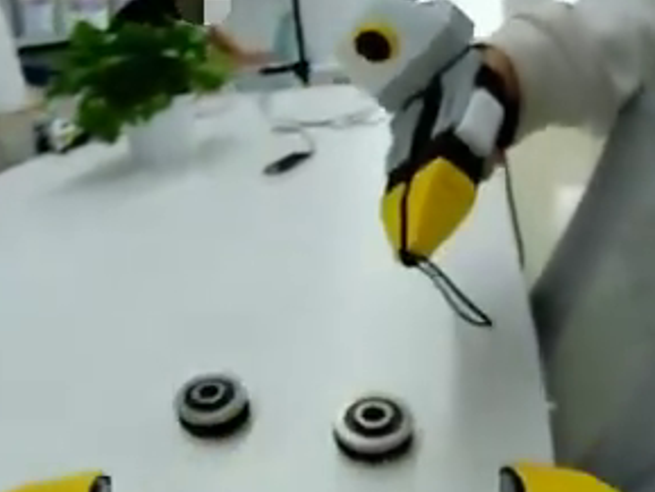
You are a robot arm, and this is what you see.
Depth-wise, pixel column 114, row 46 or pixel column 322, row 397: which comes first?
[A] pixel column 114, row 46
[B] pixel column 322, row 397
B
Checking: how far is pixel column 617, row 400 from my camera right now?
[A] 24.5 centimeters
[B] 192.0 centimeters
[C] 96.7 centimeters
[D] 48.7 centimeters
A
I want to know how far pixel column 26, row 214 is from the camera.
[A] 69.2 centimeters
[B] 35.8 centimeters
A
